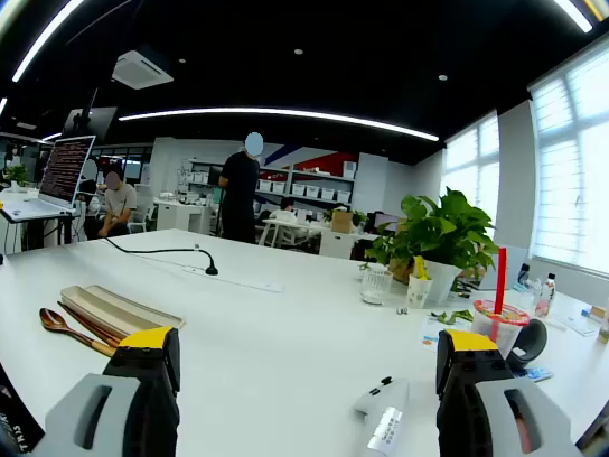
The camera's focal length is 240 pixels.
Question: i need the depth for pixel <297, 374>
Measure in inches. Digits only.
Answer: 11.1

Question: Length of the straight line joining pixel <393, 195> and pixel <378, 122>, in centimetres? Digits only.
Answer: 197.5

